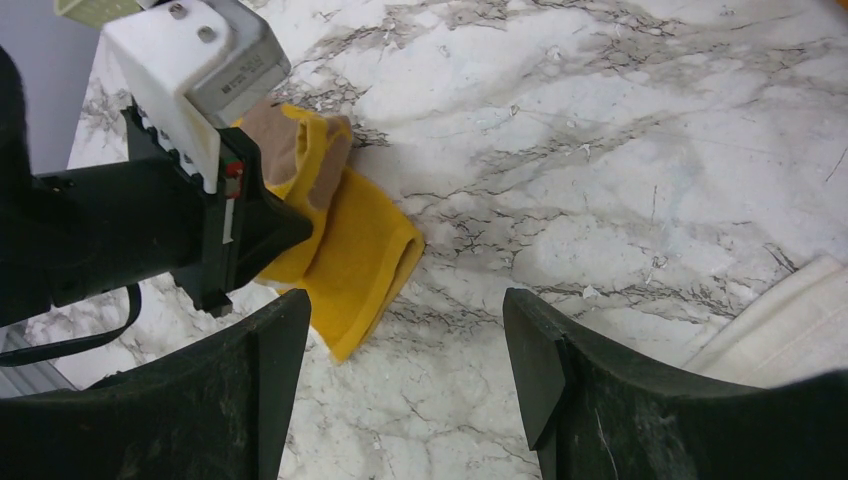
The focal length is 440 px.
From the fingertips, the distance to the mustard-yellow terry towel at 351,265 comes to 19.9 cm.
